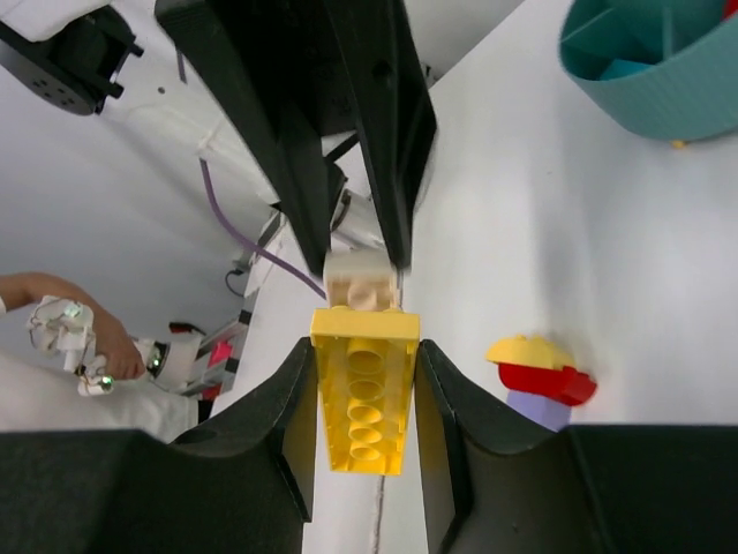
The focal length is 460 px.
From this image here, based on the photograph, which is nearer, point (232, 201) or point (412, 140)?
point (412, 140)

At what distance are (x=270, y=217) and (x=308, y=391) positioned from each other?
1121 mm

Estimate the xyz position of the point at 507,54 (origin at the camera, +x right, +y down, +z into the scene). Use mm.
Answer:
(163, -284, 561)

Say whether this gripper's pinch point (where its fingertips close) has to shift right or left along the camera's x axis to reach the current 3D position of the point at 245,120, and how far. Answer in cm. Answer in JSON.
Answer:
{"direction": "left", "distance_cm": 4.8}

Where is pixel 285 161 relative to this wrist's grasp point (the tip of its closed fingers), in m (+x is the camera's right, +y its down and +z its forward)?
(-0.034, -0.071, 0.035)

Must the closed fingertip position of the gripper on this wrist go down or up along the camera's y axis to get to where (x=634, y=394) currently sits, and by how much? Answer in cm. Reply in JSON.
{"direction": "down", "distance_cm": 4.9}

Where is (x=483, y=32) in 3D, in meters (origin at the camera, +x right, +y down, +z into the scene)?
(0.168, -0.396, 0.713)

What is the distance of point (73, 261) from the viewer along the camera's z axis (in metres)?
1.550

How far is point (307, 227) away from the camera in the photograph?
197 mm

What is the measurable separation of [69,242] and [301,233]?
5.167 ft

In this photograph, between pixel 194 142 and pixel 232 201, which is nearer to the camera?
pixel 194 142

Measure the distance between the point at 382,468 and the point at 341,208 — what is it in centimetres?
43.5

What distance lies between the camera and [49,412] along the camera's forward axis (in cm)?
84.8

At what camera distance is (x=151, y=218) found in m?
1.310

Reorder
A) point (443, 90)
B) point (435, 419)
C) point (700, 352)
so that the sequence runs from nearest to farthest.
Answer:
point (435, 419) < point (700, 352) < point (443, 90)

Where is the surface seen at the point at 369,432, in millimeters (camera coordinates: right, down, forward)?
(-3, 53, 160)

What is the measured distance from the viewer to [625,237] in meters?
0.333

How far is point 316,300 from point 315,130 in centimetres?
52.0

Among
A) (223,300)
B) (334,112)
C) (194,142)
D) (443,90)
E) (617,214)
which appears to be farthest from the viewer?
(223,300)

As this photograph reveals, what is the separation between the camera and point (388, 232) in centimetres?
19.0

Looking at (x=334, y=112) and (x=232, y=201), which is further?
(x=232, y=201)

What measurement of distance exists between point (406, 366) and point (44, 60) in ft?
1.438

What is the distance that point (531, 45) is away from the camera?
528mm

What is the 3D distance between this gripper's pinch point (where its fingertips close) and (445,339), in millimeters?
314

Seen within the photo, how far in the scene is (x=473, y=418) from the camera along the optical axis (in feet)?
0.269

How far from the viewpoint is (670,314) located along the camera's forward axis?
28.6cm

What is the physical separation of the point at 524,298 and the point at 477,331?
55 mm
